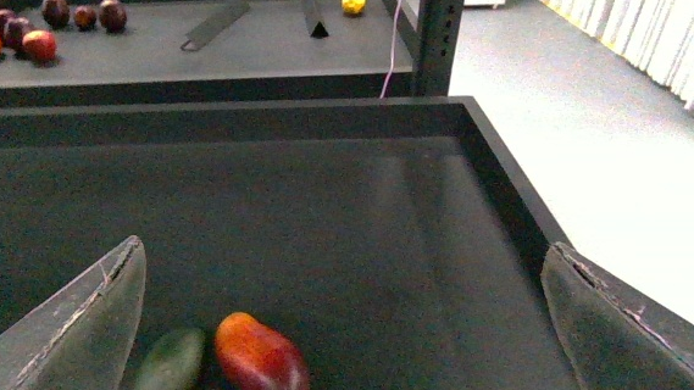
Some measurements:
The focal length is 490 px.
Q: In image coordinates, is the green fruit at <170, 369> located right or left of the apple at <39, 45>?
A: right
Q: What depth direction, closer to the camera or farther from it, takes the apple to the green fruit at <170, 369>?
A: closer
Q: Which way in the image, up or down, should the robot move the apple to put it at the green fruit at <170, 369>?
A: down
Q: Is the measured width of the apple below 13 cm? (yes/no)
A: yes
